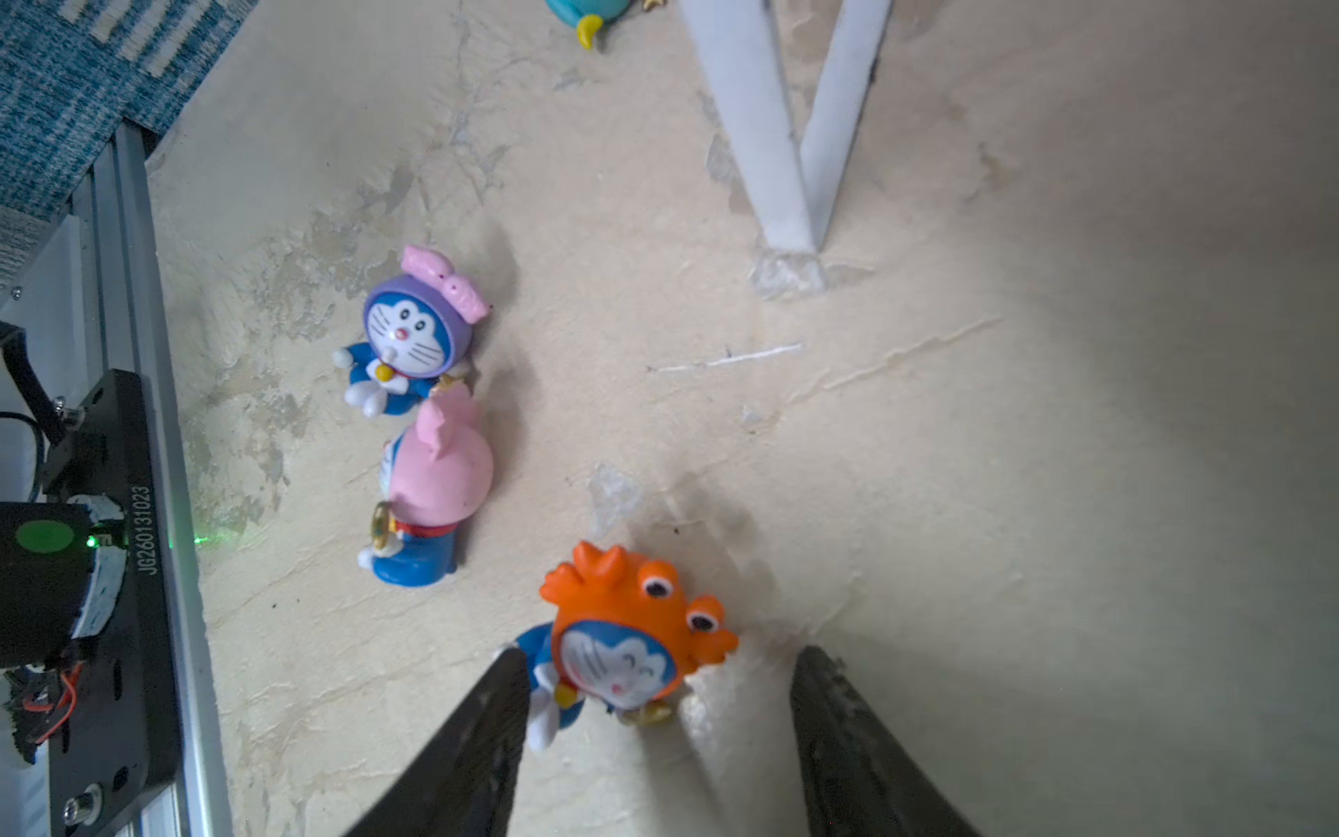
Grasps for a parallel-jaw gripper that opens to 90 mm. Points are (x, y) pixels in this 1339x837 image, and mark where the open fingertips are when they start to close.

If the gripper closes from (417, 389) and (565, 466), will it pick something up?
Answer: No

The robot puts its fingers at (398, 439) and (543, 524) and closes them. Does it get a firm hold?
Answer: Yes

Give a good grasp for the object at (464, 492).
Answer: [[407, 639], [515, 346]]

